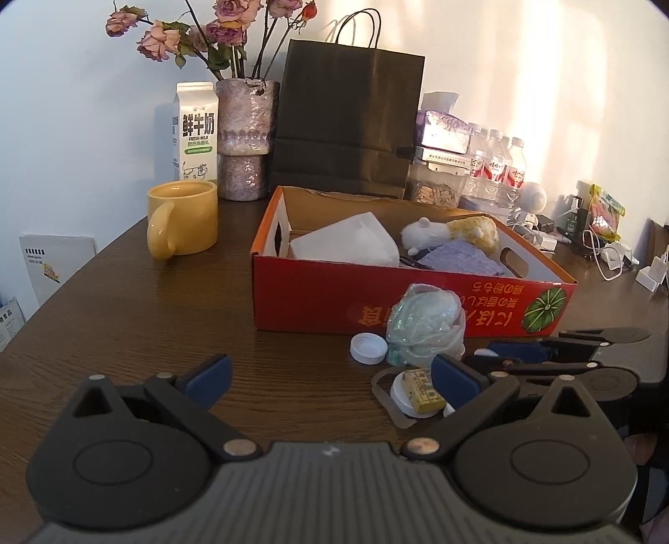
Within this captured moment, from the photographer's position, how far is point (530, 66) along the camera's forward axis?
1.714ft

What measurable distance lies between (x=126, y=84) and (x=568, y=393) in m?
0.887

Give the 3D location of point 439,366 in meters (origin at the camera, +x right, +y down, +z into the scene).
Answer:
(0.047, 0.038, 0.127)

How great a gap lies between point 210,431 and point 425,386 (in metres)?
0.163

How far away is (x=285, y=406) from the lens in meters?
0.194

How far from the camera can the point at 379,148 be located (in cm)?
53.8

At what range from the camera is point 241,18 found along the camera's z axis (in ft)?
1.123

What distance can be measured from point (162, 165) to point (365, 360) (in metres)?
0.671

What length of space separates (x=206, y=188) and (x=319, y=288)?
0.846 feet

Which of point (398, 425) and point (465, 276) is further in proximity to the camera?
point (465, 276)

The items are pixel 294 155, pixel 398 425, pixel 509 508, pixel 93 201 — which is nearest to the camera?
pixel 509 508

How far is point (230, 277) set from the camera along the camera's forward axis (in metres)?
0.331

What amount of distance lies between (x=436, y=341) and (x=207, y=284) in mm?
234

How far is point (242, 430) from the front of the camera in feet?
0.569

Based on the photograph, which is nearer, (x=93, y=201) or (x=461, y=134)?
(x=461, y=134)

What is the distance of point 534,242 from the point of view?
1.877 ft

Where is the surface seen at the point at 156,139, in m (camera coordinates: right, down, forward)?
(-0.414, -0.329, 0.600)

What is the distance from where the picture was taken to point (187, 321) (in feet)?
0.842

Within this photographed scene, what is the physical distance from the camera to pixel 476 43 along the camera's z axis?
508 mm

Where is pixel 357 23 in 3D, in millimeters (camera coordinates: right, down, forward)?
(54, -542, 495)

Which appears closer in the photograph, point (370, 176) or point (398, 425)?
point (398, 425)

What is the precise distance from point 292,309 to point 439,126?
1.471 ft

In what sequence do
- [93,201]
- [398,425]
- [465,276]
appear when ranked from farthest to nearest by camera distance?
[93,201] > [465,276] > [398,425]
